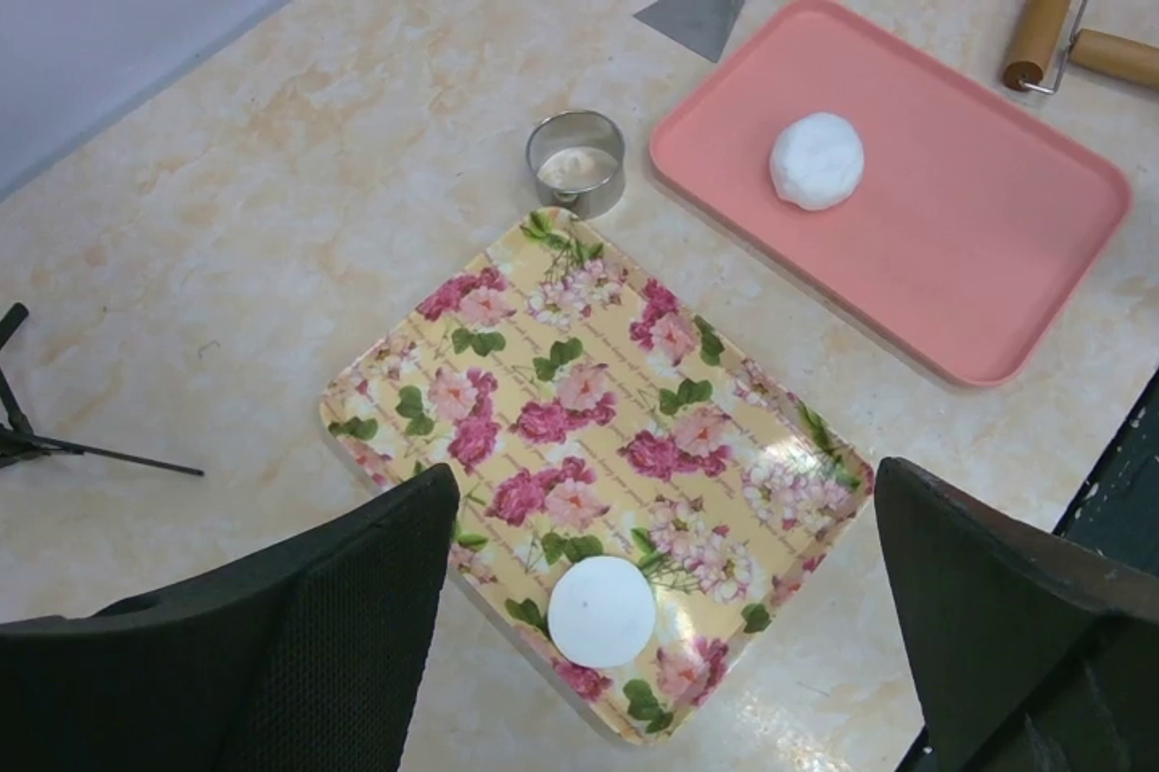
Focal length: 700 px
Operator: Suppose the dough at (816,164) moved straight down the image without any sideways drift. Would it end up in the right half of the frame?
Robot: yes
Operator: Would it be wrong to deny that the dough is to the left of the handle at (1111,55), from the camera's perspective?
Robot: yes
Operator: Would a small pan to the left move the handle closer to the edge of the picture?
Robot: yes
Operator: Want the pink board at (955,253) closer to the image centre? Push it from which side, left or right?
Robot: right
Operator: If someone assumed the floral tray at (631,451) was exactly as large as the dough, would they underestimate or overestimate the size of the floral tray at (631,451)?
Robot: underestimate
